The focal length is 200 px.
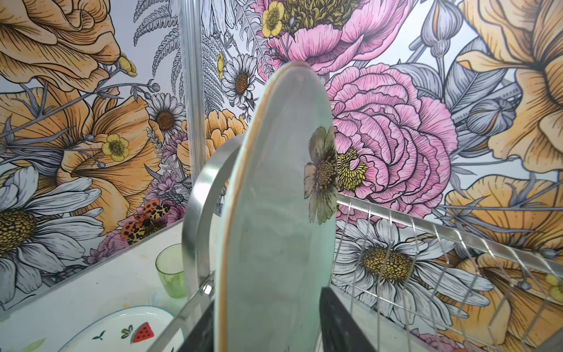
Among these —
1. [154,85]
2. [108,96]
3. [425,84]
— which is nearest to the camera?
[425,84]

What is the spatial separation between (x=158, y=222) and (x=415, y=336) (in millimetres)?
789

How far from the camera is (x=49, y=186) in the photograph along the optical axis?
1.386 feet

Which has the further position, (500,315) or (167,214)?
(167,214)

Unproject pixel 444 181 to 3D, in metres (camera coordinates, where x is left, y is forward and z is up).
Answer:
(-0.299, 0.349, 0.009)

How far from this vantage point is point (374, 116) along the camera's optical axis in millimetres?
379

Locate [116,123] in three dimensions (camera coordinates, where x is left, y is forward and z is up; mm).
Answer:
(391, 484, 144)

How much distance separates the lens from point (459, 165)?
33.2cm

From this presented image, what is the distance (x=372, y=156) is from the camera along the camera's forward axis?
0.403 meters

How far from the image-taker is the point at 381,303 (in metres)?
0.490

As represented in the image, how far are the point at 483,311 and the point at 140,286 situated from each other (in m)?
0.721

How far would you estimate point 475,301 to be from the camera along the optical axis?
1.232ft

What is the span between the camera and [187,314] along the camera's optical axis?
0.387 ft

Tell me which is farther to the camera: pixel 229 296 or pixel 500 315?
pixel 500 315

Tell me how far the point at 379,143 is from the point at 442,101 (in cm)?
10.6

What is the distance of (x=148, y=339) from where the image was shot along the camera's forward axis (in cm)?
36.5

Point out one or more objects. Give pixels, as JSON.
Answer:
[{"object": "pale green plate", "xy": [274, 228]}]

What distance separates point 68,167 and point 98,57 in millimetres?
232
